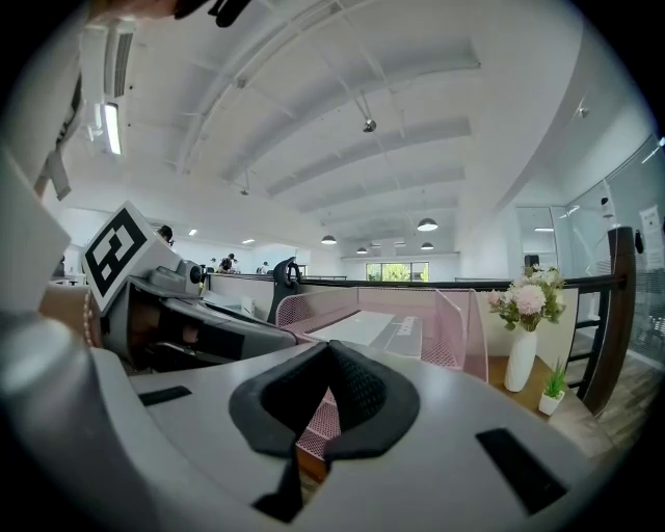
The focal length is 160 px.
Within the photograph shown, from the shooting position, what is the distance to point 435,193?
3.604 m

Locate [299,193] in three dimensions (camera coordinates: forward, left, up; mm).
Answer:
(4453, 929, 2097)

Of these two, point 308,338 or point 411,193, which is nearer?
point 308,338

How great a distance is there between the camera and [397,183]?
3383mm

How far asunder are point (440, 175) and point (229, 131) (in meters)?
4.628

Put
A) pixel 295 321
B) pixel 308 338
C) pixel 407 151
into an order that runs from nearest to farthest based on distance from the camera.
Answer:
pixel 308 338 < pixel 295 321 < pixel 407 151

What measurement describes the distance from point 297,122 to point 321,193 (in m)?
2.350

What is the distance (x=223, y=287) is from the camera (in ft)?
5.223

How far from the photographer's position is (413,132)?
2175 mm

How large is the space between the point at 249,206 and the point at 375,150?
3821 millimetres

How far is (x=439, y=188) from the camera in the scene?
11.098 feet

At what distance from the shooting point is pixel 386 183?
12.134ft

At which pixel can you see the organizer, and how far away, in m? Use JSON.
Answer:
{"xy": [468, 321], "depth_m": 0.308}

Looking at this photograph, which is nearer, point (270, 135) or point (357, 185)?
point (270, 135)

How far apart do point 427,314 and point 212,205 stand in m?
5.229

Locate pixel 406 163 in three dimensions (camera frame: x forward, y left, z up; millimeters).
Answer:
(2927, -1684, 2206)

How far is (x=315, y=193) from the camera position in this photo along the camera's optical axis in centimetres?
444.2

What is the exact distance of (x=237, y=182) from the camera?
366.1 centimetres

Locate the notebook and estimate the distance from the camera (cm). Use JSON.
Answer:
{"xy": [376, 327], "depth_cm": 23.5}
